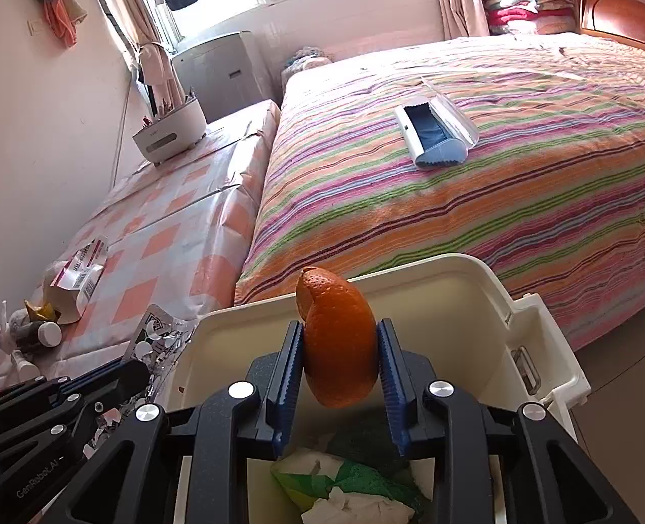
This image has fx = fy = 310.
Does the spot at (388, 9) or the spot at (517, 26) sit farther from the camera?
spot at (388, 9)
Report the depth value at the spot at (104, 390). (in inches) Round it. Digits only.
5
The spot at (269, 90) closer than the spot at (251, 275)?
no
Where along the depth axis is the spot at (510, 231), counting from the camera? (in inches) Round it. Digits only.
10
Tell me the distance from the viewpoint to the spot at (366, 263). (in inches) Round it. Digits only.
10
